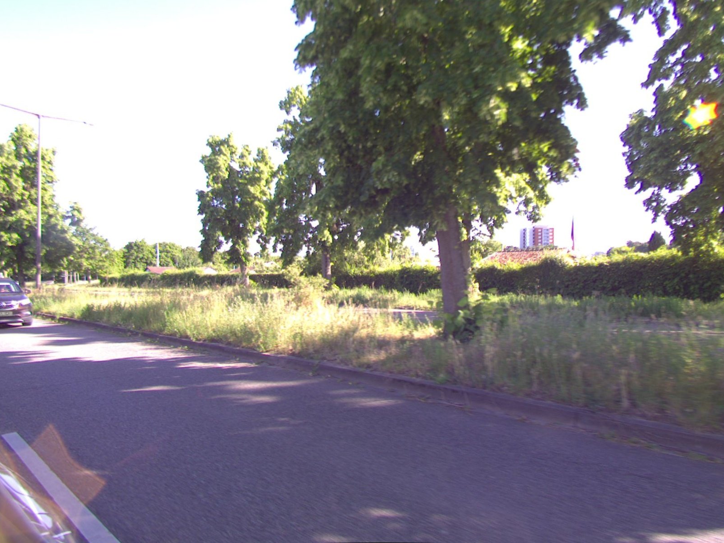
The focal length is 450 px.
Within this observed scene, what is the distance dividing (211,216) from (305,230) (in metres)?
10.5

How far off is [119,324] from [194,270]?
160ft

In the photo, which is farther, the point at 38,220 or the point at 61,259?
the point at 61,259

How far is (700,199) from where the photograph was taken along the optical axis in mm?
15623

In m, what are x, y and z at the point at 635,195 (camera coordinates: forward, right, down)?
(18.84, 11.76, -3.18)

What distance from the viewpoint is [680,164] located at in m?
16.3

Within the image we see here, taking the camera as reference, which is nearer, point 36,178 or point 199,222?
point 36,178

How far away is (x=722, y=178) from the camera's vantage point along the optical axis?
1529cm

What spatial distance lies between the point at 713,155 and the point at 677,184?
221 centimetres

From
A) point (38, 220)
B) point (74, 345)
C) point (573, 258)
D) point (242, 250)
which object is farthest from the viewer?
point (242, 250)

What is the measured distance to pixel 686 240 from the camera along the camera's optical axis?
19.5m

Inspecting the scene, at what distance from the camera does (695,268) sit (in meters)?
19.6

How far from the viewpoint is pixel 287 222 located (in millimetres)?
33094

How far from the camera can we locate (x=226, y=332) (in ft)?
31.4

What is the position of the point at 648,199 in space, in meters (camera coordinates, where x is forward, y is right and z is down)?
(18.85, 12.33, -3.01)

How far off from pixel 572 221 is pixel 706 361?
33.2 meters

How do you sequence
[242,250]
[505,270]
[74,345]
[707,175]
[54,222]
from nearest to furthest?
1. [74,345]
2. [707,175]
3. [505,270]
4. [54,222]
5. [242,250]

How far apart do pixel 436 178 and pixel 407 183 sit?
2.42 ft

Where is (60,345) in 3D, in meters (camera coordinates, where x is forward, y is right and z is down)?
(11.11, -7.15, 1.71)

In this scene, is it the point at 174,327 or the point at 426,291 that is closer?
the point at 174,327

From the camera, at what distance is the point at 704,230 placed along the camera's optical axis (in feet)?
63.8

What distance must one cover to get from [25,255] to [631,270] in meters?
37.1

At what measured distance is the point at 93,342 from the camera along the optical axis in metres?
11.7
